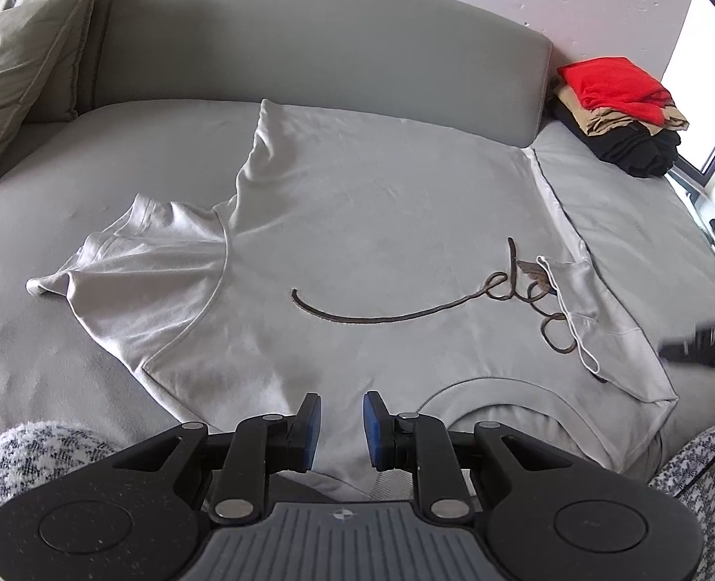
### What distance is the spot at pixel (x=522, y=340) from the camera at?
26.9 cm.

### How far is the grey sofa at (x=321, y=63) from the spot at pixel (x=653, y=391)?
64.7 cm.

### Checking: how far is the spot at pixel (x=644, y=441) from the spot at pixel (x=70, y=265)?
50.0 cm.

